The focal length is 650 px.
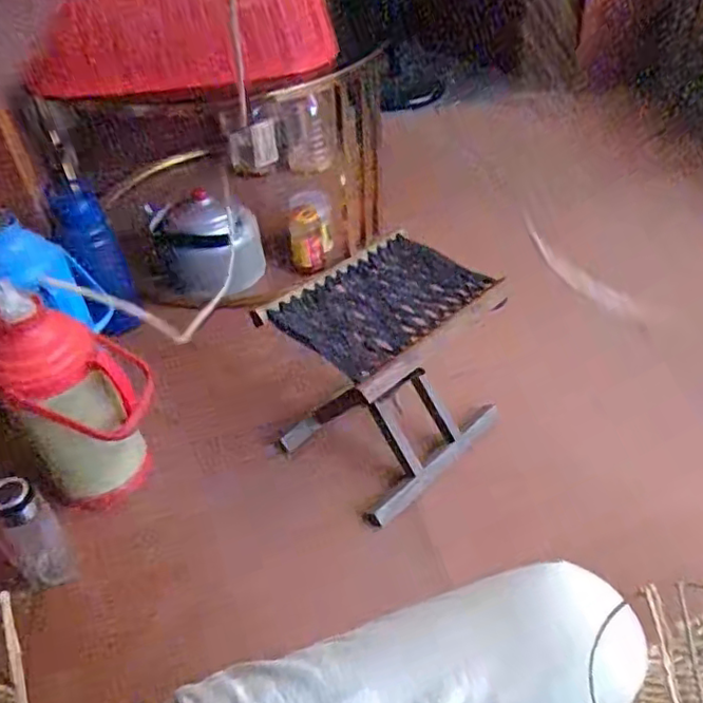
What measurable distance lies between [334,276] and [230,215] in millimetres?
476

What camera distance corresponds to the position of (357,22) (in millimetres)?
1279

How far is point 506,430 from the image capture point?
1100 mm

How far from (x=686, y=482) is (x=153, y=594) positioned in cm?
88.5

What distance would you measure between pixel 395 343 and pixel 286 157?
1.093 metres

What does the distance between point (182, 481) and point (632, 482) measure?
0.766 m

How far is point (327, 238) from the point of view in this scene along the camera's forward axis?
1.561 metres

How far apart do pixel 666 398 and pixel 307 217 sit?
33.27 inches

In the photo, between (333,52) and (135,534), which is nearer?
(135,534)

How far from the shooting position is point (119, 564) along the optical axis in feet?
3.539

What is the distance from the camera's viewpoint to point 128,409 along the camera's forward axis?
3.264 ft

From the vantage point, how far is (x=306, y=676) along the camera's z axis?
43.7 centimetres

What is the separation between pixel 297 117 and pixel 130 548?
1.183 m

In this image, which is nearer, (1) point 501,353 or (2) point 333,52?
(1) point 501,353

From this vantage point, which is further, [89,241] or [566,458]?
[89,241]

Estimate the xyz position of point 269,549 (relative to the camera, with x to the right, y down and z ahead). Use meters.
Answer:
(-0.145, 0.355, 1.151)

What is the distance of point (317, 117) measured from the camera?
1776 millimetres

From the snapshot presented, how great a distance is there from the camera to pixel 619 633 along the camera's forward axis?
1.391 feet

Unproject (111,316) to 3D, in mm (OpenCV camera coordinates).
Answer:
(-403, -58, 1118)

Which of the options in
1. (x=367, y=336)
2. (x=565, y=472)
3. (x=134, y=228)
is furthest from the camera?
(x=134, y=228)

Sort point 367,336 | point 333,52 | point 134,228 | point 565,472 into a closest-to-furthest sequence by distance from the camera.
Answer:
point 367,336, point 565,472, point 333,52, point 134,228

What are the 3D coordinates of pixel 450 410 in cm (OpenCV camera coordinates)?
(17.6, 10.4, 112.9)

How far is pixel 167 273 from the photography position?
1469mm
